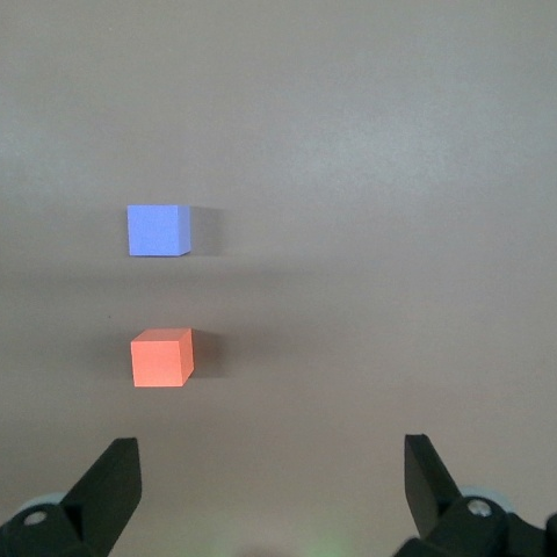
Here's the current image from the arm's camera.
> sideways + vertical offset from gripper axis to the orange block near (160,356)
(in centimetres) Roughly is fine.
Shift 16 cm left and 8 cm down.
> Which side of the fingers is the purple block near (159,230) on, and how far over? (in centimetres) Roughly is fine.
15 cm left, approximately.
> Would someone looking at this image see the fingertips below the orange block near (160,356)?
Yes.
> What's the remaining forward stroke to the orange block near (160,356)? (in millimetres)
Looks like 391 mm.
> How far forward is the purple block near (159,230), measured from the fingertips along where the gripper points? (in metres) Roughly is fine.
Around 0.38 m forward.
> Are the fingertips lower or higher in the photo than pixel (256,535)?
The fingertips are higher in the photo.
